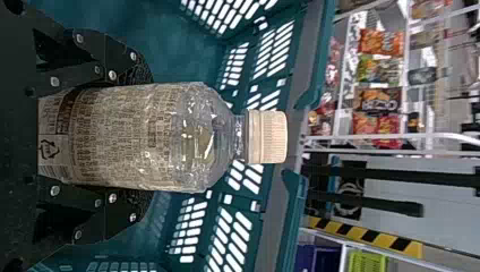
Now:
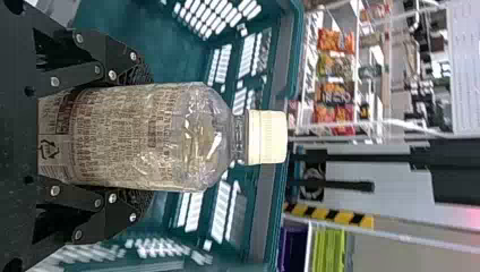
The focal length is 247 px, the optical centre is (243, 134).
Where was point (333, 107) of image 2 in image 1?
[375, 116]
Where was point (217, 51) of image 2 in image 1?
[233, 50]
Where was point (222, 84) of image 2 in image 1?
[235, 87]
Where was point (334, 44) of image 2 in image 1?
[378, 46]
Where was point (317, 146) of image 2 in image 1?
[355, 158]
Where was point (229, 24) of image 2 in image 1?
[244, 15]
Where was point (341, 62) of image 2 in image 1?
[386, 66]
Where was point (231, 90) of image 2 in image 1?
[244, 93]
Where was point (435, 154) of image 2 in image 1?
out of view
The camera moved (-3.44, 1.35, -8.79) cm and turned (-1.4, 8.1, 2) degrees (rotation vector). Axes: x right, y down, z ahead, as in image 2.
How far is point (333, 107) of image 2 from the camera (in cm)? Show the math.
In image 1: (375, 116)
Lens distortion: small
Without the rotation = (375, 116) rotated by (1.4, -8.1, -2) degrees = (332, 107)
Shift in x = 332 - 333 = -1 px, too small to triangulate
Estimated depth: about 139.4 cm
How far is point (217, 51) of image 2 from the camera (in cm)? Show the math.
In image 1: (233, 50)
Lens distortion: small
Without the rotation = (233, 50) rotated by (1.4, -8.1, -2) degrees = (194, 43)
Shift in x = 194 - 217 = -23 px
Pixels from centre = 194 - 243 = -49 px
Depth = (focal length * move right - pixels from centre * move ahead) / shift = (247 * (-3.44) - (-49) * (-8.79)) / (-23) = (-849.68 - 430.71) / (-23) = -1280.39 / (-23) = 55.7 cm
